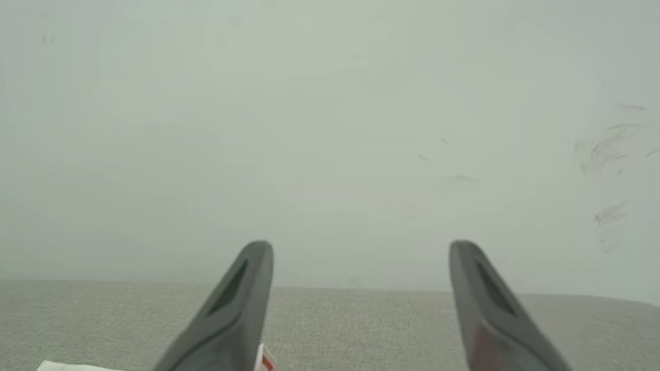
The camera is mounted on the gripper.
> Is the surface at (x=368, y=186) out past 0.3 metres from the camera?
Yep.
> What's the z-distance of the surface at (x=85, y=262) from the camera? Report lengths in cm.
68.8
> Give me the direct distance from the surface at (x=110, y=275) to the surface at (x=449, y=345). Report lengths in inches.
21.7
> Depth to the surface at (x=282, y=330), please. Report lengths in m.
0.375
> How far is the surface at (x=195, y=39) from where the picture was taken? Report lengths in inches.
23.0
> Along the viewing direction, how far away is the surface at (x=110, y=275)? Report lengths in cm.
69.0
